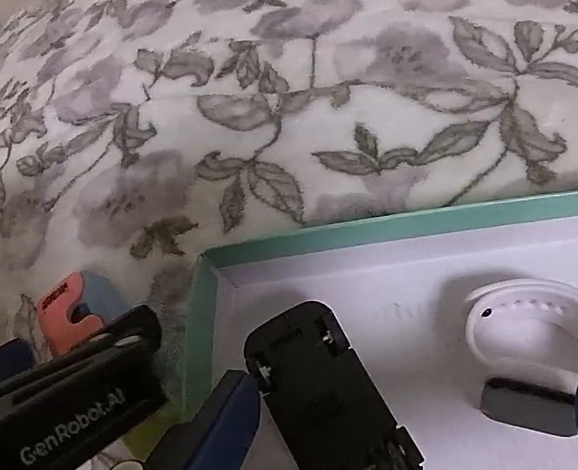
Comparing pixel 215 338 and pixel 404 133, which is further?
pixel 404 133

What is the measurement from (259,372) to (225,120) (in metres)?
0.142

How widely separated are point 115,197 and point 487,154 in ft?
0.614

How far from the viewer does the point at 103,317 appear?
0.604ft

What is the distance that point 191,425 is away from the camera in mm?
92

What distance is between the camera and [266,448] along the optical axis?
157 mm

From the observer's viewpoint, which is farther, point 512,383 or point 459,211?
point 459,211

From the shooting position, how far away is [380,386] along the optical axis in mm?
157

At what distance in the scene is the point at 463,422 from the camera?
14.2cm

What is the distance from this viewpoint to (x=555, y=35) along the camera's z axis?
8.49 inches

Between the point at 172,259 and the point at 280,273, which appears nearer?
the point at 280,273

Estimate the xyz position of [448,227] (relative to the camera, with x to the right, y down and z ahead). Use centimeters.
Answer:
(5.6, -0.3, 15.9)

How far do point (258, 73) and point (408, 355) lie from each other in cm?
17.4

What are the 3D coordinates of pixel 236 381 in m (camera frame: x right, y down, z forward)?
(-0.013, 0.034, 0.107)

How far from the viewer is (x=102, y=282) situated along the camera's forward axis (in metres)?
0.199

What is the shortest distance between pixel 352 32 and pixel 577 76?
128 mm

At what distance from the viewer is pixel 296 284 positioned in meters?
0.182
